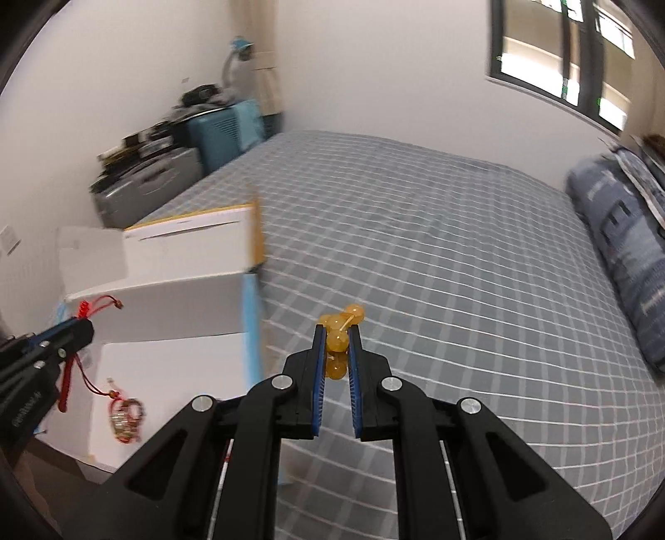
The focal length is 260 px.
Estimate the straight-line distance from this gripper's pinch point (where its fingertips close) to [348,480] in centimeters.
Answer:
21.3

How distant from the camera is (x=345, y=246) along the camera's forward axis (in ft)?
1.796

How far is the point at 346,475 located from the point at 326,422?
7.3 centimetres

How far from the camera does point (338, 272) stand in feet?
1.574

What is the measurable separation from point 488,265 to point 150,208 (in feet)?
3.488

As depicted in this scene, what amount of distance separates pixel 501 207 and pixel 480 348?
57.9cm

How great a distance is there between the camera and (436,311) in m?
0.410

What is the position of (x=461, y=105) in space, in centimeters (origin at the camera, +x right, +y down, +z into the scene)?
(49.7, -67.4, 80.1)

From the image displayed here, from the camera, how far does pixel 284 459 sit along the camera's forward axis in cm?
23.3

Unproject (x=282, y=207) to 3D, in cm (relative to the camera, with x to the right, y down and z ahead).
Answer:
(-15.9, -17.5, 68.2)

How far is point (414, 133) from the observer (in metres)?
0.962

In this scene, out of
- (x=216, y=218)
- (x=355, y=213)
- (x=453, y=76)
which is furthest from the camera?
(x=453, y=76)

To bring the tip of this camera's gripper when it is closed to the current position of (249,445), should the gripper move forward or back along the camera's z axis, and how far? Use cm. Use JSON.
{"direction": "back", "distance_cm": 8.3}

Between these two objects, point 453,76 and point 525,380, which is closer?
point 525,380

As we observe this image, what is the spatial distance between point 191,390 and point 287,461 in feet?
0.530

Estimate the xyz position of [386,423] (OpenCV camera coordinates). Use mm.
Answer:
(13, 42, 61)

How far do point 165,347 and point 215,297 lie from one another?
14.6 centimetres

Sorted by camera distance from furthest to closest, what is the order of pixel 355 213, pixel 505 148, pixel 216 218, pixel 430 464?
pixel 505 148, pixel 355 213, pixel 216 218, pixel 430 464

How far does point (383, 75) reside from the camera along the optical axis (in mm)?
850

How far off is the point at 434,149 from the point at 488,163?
0.241 metres

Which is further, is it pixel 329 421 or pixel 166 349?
pixel 166 349

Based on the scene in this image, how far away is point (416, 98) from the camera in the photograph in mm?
861

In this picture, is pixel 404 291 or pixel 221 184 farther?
pixel 221 184

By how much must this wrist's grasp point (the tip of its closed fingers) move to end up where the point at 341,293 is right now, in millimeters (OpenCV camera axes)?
(2, 3, 306)

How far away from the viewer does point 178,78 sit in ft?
2.457

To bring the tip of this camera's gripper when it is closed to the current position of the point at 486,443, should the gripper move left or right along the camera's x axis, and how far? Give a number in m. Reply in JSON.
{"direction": "right", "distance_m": 0.035}

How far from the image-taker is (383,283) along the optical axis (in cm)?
46.2
